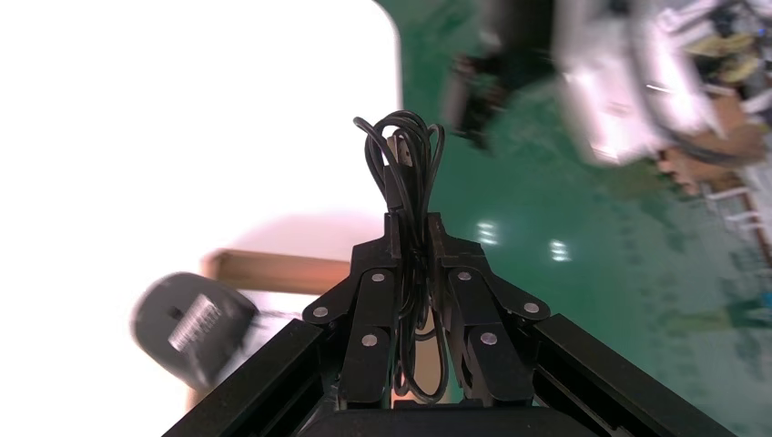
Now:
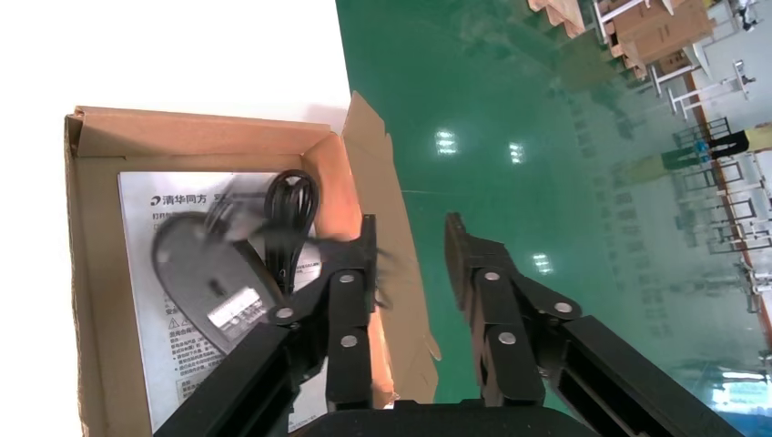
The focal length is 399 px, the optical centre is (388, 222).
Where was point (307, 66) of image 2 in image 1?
[365, 193]
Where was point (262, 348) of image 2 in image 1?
on the gripper
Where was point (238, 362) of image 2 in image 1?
on the gripper
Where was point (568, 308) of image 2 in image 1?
on the gripper
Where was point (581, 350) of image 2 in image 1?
on the gripper
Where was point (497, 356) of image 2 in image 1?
on the gripper
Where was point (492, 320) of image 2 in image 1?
on the gripper
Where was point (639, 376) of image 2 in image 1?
on the gripper
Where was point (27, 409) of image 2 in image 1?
out of view
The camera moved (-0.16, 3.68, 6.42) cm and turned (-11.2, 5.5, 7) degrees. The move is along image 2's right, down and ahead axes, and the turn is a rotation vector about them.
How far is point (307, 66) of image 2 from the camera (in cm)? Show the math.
Match in image 1: (365, 193)
Lens distortion: small
Corrected for the turn = (365, 193) rotated by (11.2, -5.5, -7) degrees = (316, 117)
Shift in y = 117 − 66 = 51 px
Pixels from centre = 117 − 222 = -105 px
Depth = (focal length × move down − pixels from centre × move ahead) / shift = (399 × 3.68 − (-105) × 6.42) / 51 = (1468.32 − (-674.1)) / 51 = 2142.42 / 51 = 42.0 cm
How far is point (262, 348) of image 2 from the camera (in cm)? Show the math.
Match in image 1: it moves with the camera, so can't triangulate
Estimated depth ≈ 8.4 cm
